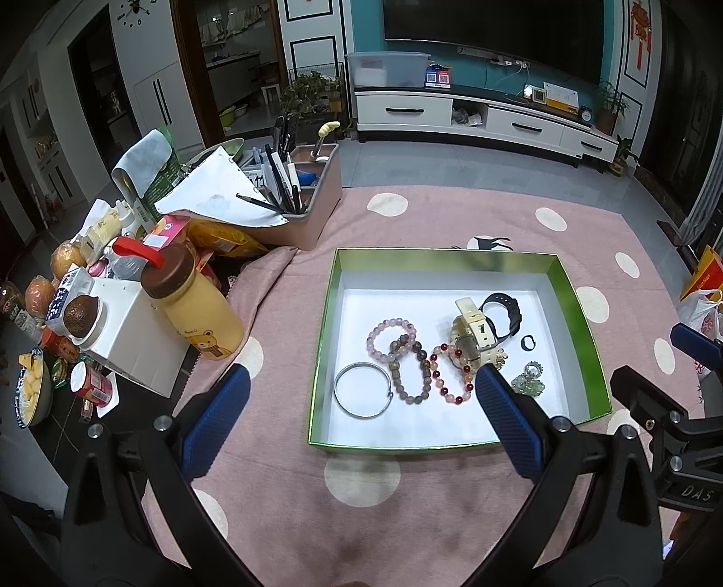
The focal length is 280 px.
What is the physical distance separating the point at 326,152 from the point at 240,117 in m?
3.165

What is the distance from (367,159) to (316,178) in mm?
1269

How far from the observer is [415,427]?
0.813 ft

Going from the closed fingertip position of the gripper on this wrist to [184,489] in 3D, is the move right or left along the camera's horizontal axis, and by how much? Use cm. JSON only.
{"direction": "left", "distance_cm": 3.9}

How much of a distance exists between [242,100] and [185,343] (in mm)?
3523

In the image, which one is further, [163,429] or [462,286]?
[462,286]

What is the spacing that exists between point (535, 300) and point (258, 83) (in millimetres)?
3958

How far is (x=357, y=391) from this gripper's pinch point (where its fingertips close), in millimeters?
163

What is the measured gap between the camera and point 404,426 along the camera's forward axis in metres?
0.249

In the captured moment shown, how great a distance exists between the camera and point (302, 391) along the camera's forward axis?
28.2 cm

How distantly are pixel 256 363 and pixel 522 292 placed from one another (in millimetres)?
359

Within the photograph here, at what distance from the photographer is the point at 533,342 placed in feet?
0.958

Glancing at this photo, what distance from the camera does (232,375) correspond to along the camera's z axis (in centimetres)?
9.4

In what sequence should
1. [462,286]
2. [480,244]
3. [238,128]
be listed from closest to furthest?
[462,286]
[480,244]
[238,128]

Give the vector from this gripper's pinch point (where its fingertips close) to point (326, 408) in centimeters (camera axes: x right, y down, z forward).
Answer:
(-3.3, 8.1, 11.5)

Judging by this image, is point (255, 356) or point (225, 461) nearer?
point (225, 461)

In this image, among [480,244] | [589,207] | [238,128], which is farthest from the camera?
[238,128]

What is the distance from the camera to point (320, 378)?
0.225m

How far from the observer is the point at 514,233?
1.382 feet

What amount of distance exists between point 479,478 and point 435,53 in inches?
85.20

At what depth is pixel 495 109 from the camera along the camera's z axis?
1.355 meters

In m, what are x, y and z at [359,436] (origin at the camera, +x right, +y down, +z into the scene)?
(-0.002, 0.148, 0.245)

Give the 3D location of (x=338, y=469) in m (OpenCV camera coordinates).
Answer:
(-0.022, 0.178, 0.227)

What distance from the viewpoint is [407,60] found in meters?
1.224

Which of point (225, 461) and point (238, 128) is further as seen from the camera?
point (238, 128)

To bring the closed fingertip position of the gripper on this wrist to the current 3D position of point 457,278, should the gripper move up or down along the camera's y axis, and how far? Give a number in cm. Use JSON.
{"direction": "up", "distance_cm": 4.4}

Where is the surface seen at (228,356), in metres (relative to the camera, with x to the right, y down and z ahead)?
(-0.165, 0.086, 0.309)
